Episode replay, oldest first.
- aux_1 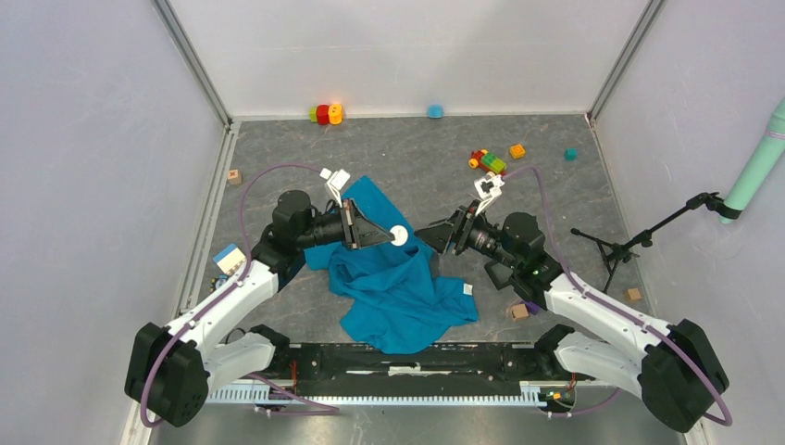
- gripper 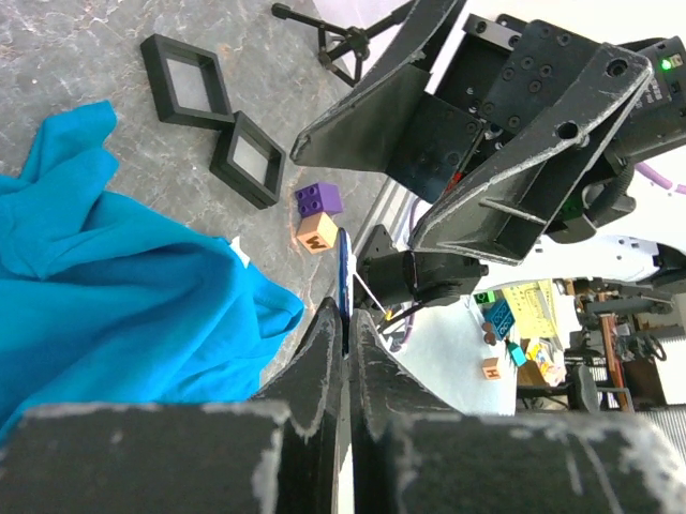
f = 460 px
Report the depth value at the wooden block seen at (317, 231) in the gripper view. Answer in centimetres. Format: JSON {"estimate_cm": 48.9}
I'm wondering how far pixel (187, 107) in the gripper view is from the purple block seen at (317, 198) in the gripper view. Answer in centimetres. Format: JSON {"estimate_cm": 16.0}
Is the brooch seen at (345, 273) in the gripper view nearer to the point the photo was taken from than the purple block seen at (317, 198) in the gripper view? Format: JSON {"estimate": true}
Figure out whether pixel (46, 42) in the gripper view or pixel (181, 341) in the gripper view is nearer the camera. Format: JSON {"estimate": "pixel (181, 341) in the gripper view"}
